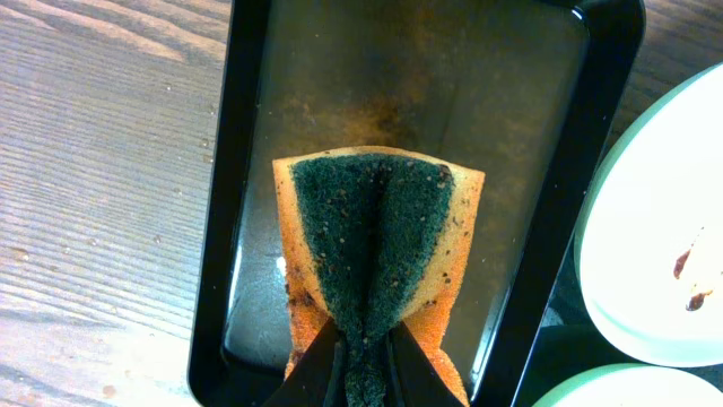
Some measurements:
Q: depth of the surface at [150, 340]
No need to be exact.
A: 10 inches
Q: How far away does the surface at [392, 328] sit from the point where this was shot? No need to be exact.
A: 3 inches
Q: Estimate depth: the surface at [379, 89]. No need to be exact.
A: 8 inches
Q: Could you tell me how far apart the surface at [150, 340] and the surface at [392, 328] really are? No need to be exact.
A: 9 inches
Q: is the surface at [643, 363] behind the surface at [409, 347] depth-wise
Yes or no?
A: yes
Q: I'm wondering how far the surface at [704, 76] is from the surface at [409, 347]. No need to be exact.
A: 8 inches
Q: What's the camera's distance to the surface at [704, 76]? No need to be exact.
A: 7 inches
